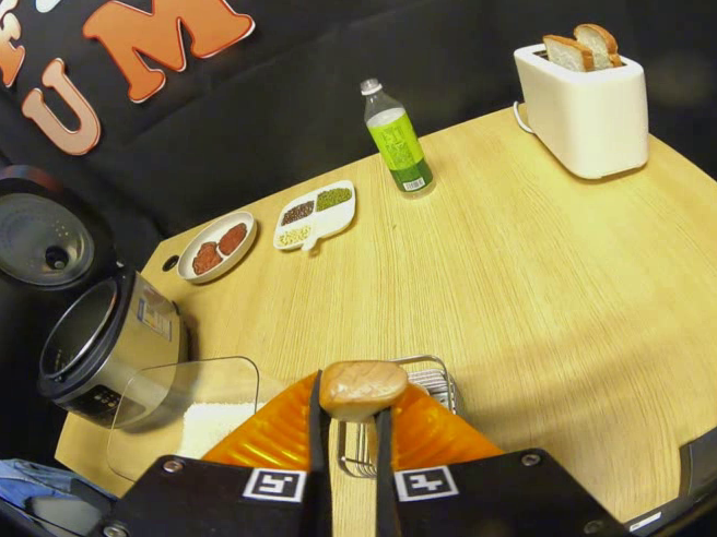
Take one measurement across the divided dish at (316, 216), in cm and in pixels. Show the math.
Physical size ≈ 17.6 cm
Opposite edges: (273, 241), (355, 193)
Apparent size = √((355 − 273)² + (241 − 193)²) = 95 px
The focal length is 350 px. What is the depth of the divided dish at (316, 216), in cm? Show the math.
Depth = focal length × physical size ÷ apparent size = 350 × 17.6 ÷ 95 = 64.8 cm
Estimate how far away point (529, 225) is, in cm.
38.1
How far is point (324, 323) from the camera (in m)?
0.41
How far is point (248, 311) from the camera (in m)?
0.50
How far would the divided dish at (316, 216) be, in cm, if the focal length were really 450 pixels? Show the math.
Depth = focal length × physical size ÷ apparent size = 450 × 17.6 ÷ 95 = 83.4 cm
